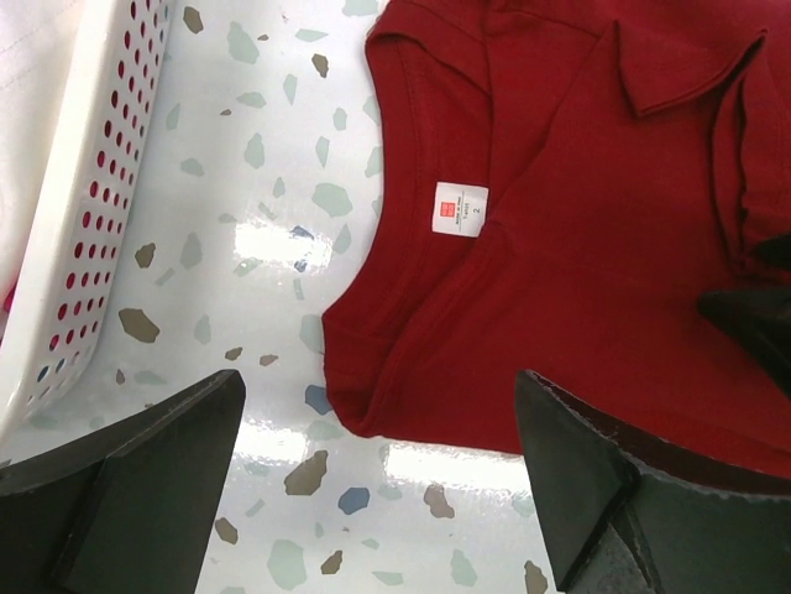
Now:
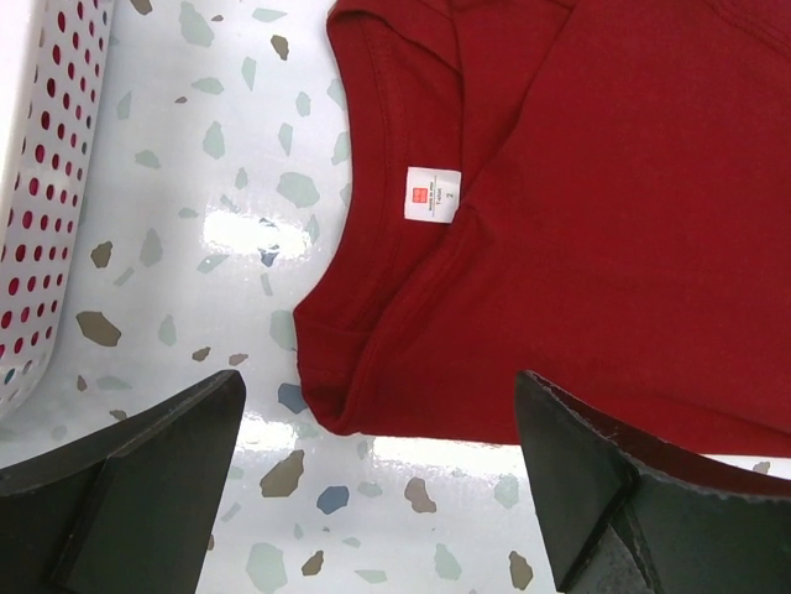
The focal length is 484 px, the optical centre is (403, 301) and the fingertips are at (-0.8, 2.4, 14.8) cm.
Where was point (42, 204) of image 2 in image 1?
[99, 206]
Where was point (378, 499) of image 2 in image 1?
[398, 502]
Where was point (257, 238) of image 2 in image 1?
[292, 244]
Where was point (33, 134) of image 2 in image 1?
[97, 141]
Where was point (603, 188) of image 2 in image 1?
[627, 209]
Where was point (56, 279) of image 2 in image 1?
[104, 276]
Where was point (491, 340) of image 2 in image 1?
[512, 352]
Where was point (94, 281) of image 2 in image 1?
[137, 280]
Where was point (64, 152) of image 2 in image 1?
[120, 158]
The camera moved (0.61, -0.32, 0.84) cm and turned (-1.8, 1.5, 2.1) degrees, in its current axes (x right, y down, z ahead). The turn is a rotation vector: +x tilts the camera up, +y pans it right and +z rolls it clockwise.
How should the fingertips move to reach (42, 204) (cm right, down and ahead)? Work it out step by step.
Same point in image 1: (99, 206)
Lens distortion: small
With the camera's turn undone = (99, 206) rotated by (1.8, -1.5, -2.1) degrees = (75, 200)
Shift in x = 75 − 42 = 33 px
Pixels from centre = 75 − 403 = -328 px
Depth = (focal length × move right − pixels from centre × move ahead) ÷ shift = (484 × 0.61 − (-328) × 0.84) ÷ 33 = (295.24 − (-275.52)) ÷ 33 = 570.76 ÷ 33 = 17.3 cm
Right of the camera ≈ -13.1 cm
Down from the camera ≈ -3.5 cm
From the fingertips = (right, down, depth) − fingertips = (-13.1, -3.5, 17.3) − (-0.8, 2.4, 14.8) = (-12.3, -5.9, 2.5) cm
Is that point where the fingertips would close? no
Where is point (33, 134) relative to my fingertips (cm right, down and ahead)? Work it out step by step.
Same point in image 1: (97, 141)
Lens distortion: small
With the camera's turn undone = (97, 141) rotated by (1.8, -1.5, -2.1) degrees = (69, 133)
Shift in x = 69 − 33 = 36 px
Pixels from centre = 69 − 403 = -334 px
Depth = (focal length × move right − pixels from centre × move ahead) ÷ shift = (484 × 0.61 − (-334) × 0.84) ÷ 36 = (295.24 − (-280.56)) ÷ 36 = 575.8 ÷ 36 = 16.0 cm
Right of the camera ≈ -12.4 cm
Down from the camera ≈ -5.6 cm
From the fingertips = (right, down, depth) − fingertips = (-12.4, -5.6, 16.0) − (-0.8, 2.4, 14.8) = (-11.6, -8.0, 1.2) cm
Is that point where the fingertips would close? no
